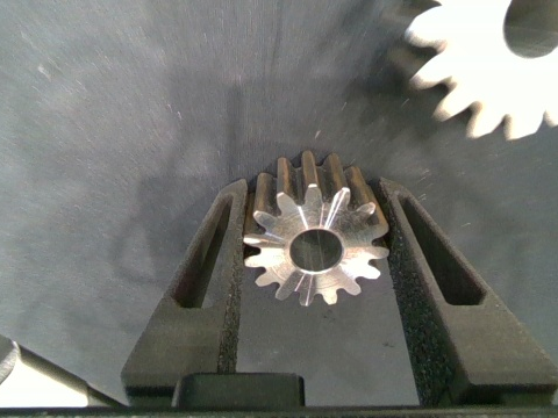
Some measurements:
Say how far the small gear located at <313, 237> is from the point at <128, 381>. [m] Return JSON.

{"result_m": 0.064}

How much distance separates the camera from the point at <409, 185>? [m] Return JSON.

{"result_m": 0.124}

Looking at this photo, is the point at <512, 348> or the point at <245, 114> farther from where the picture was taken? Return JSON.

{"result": "point at <245, 114>"}

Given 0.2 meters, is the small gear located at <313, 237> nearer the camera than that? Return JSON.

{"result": true}

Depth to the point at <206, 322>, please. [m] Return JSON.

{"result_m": 0.072}

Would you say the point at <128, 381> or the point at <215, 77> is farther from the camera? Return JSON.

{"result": "point at <215, 77>"}

